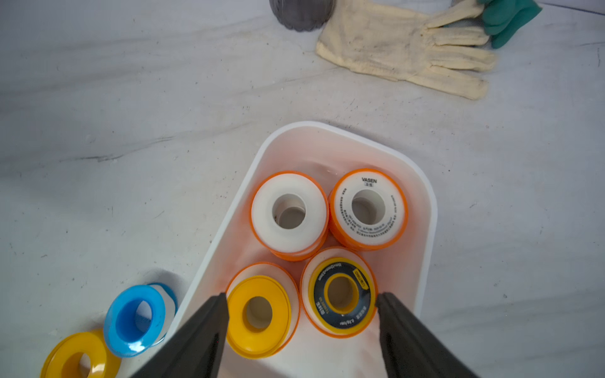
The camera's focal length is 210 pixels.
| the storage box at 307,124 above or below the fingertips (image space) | above |
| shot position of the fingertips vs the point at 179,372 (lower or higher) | higher |
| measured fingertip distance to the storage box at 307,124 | 155 mm |
